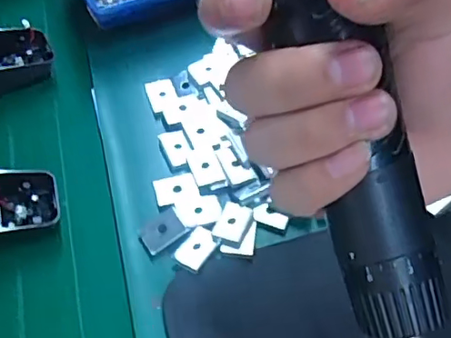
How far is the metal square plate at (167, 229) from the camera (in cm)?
34.0
